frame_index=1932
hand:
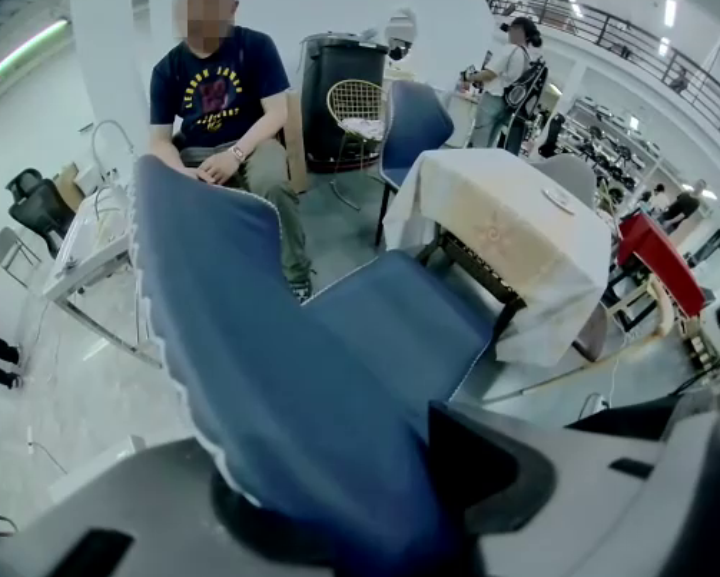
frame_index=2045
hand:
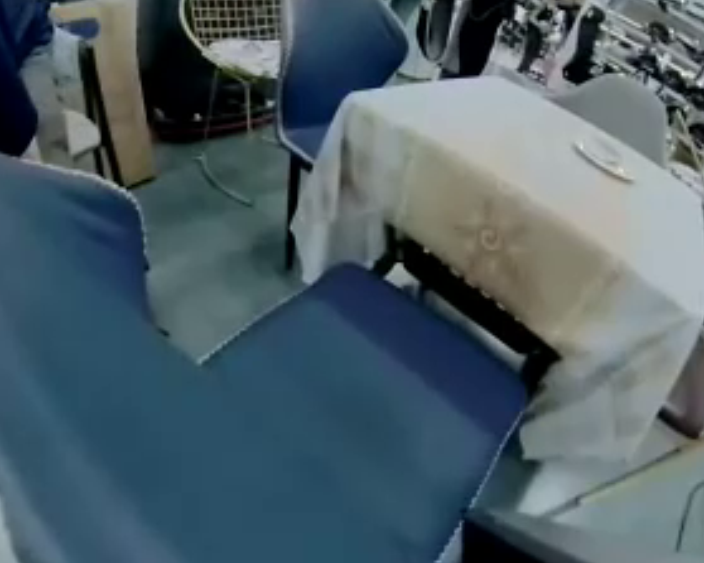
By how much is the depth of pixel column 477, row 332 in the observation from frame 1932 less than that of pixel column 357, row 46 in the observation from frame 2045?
43.6 cm
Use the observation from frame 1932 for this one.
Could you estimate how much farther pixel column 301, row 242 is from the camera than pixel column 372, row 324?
Approx. 32.4 cm
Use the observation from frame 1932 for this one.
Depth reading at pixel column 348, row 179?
Approx. 166.8 cm
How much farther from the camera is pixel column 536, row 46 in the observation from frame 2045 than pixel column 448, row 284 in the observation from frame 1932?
220.4 cm
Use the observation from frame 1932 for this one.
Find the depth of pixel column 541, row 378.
Approx. 81.2 cm
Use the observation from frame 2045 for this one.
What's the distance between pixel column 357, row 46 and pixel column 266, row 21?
Approx. 76.7 cm
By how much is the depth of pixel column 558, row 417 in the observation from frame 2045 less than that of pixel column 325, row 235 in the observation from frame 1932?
69.7 cm
